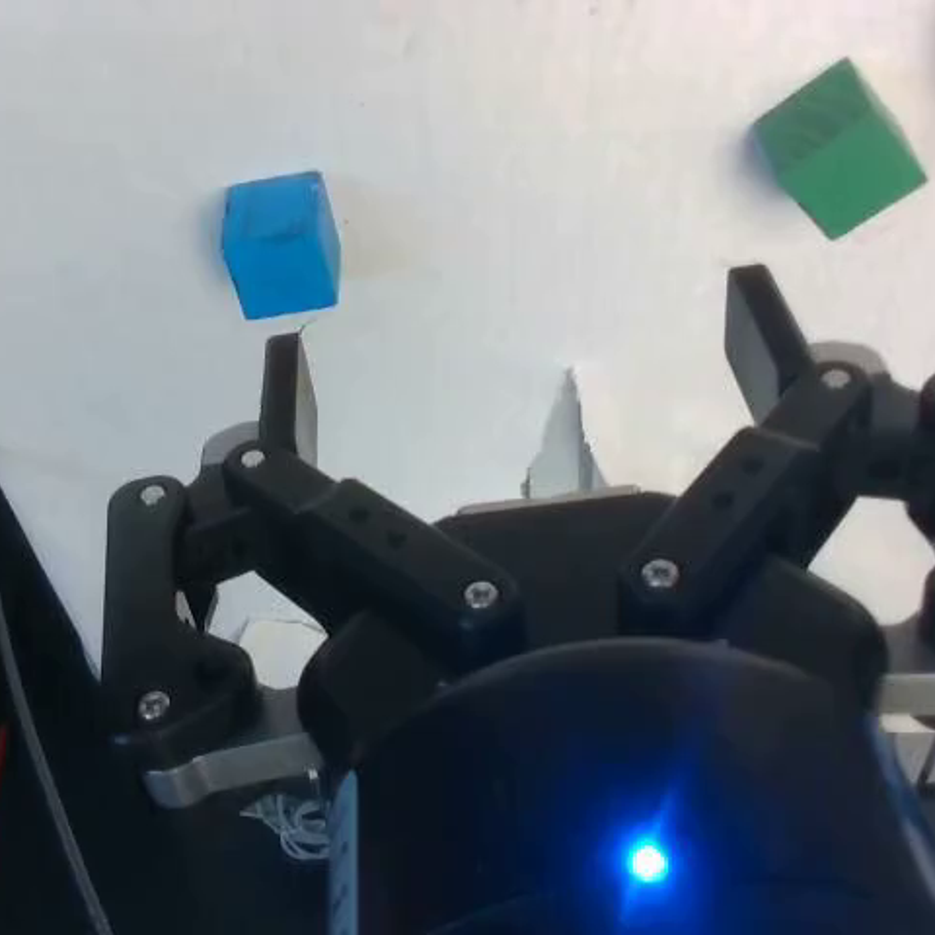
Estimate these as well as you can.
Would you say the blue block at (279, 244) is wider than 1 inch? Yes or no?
Yes

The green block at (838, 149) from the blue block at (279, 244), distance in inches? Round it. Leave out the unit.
10

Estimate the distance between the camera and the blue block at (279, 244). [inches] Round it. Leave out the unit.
22

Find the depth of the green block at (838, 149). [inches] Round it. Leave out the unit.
20

